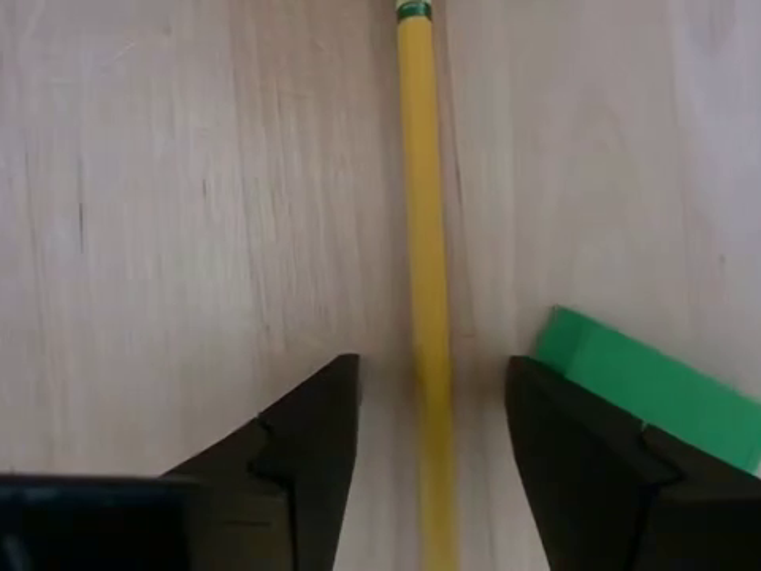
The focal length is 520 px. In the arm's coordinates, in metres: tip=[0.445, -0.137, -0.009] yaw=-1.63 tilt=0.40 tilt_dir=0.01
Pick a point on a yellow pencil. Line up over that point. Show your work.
Yellow pencil: pixel (419, 238)
Spot straight below the gripper: (429, 380)
Gap right in the picture: about -0.003 m
Gap up in the picture: about 0.029 m
Picture right, in the arm's axes = (cos(yaw), sin(yaw)) = (cos(-1.63), sin(-1.63)) = (-0.059, -0.998)
Picture up, in the arm's axes = (-sin(yaw), cos(yaw)) = (0.998, -0.059)
Move = gap right * picture right + gap up * picture up = -0.003 * (-0.059, -0.998) + 0.029 * (0.998, -0.059) = (0.029, 0.001) m
Target = tip + move = (0.445, -0.137) + (0.029, 0.001) = (0.474, -0.136) m
Length of the move = sqrt(0.029^2 + 0.001^2) = 0.029 m
Lined up before the move (within 0.02 m)? 0.029 >= 0.02, so no
